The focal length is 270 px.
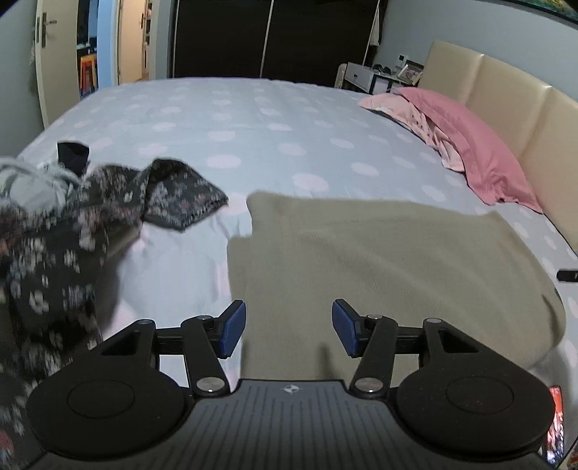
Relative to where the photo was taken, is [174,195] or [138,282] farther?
[174,195]

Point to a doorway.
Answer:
(90, 54)

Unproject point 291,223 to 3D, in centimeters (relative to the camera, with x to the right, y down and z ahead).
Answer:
(0.2, -2.0, 30.8)

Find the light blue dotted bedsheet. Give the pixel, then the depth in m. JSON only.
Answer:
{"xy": [252, 119], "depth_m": 0.746}

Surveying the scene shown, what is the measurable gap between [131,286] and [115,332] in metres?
0.065

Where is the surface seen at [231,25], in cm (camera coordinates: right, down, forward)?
(-46.9, -173.5, 160.9)

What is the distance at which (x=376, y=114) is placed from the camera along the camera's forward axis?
3.529 feet

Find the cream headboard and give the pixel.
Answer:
(513, 105)

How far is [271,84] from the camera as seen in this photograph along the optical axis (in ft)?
3.810

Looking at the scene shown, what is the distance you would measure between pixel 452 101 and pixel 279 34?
5.222 feet

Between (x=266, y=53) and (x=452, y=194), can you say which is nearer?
(x=452, y=194)

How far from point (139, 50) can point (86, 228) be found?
394.5 cm

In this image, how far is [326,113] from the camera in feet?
3.032

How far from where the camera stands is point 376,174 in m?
0.613

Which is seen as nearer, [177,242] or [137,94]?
[177,242]

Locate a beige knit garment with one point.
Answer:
(383, 260)

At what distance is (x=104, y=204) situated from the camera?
244 mm

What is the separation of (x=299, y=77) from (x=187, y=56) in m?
0.990

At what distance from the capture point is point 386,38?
1.771m

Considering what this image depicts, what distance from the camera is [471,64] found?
970mm

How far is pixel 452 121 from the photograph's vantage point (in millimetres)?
822
